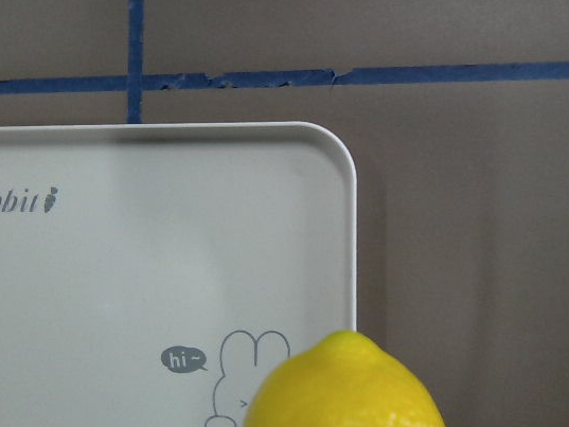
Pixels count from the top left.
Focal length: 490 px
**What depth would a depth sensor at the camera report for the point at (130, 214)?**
Measured from the camera, the point at (130, 214) is 309 mm away.

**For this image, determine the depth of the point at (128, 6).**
The distance between the camera and the point at (128, 6) comes out to 315 mm.

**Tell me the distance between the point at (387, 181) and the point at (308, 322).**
The straight-line distance between the point at (387, 181) and the point at (308, 322) is 94 mm.

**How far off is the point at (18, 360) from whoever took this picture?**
The distance between the camera and the point at (18, 360) comes out to 319 mm.

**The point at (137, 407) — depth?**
In this image, the depth of the point at (137, 407) is roughly 305 mm.

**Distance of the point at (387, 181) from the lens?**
The point at (387, 181) has a depth from the camera of 284 mm.

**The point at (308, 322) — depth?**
The point at (308, 322) lies at roughly 288 mm from the camera.

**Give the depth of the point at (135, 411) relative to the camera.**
The point at (135, 411) lies at roughly 305 mm from the camera.

